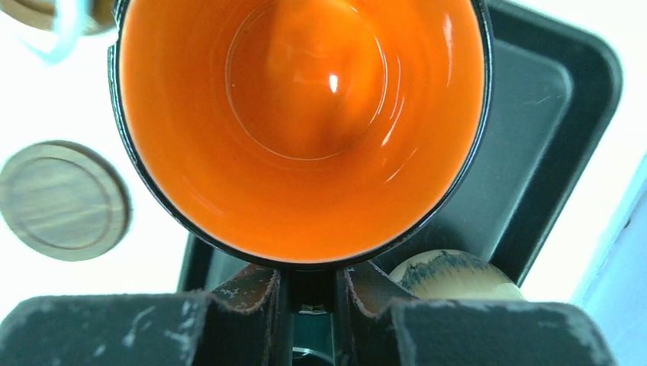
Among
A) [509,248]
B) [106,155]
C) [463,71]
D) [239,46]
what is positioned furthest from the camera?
[509,248]

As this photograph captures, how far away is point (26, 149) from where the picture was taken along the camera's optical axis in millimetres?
224

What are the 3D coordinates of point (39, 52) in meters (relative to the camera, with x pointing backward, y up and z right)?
(-0.210, 0.086, -0.184)

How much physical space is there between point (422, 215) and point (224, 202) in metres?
0.058

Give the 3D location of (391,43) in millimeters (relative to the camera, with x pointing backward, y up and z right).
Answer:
(-120, 52, 25)

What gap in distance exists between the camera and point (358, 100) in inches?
5.64

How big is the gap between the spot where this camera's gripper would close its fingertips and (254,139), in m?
0.049

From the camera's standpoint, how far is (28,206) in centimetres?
23.3

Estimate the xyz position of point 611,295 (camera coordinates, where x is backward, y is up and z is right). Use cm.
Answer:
(-28.1, -9.5, 24.8)

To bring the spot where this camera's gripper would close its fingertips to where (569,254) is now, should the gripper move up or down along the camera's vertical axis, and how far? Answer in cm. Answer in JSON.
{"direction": "down", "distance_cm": 3.6}

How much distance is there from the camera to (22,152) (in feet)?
0.735

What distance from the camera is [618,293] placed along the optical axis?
28.0cm

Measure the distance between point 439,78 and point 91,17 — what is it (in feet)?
0.706

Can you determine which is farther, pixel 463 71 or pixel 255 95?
pixel 255 95

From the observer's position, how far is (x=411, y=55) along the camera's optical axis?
0.351 feet

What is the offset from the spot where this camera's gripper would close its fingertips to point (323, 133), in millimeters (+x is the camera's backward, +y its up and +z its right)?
(0, 44, 4)

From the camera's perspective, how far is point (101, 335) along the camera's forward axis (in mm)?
31

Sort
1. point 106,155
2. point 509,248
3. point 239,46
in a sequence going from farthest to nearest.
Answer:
point 509,248, point 106,155, point 239,46

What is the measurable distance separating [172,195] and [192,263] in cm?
17.4

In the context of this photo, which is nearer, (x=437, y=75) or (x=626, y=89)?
(x=437, y=75)

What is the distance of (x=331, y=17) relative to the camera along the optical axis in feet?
0.449

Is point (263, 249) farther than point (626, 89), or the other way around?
point (626, 89)

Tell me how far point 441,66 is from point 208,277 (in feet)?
0.757

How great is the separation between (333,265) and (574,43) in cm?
22.3

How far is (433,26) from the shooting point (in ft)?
0.287

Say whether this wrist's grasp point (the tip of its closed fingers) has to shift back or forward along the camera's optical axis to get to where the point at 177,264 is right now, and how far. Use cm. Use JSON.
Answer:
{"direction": "forward", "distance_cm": 10.6}

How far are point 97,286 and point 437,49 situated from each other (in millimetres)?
294
